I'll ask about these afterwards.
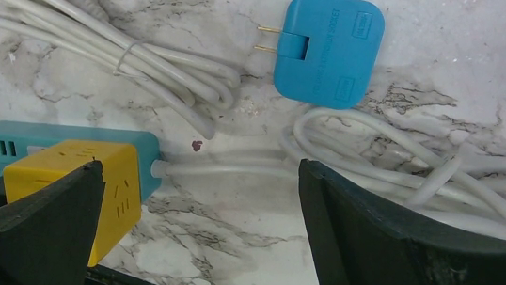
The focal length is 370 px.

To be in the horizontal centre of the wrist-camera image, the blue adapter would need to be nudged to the left.
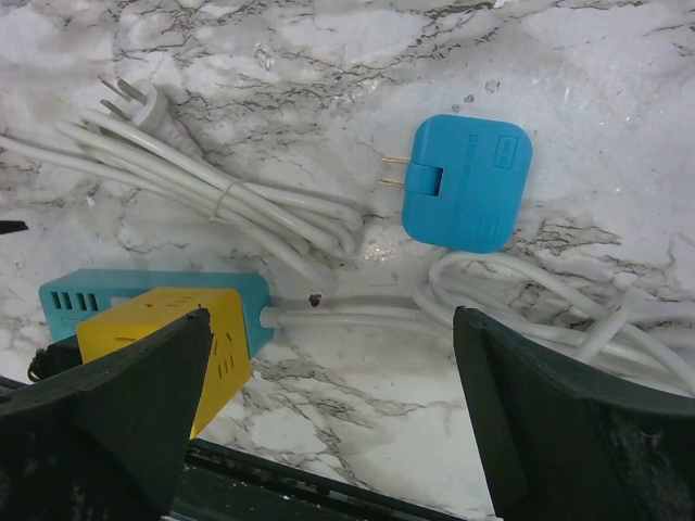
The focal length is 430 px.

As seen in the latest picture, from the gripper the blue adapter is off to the right.
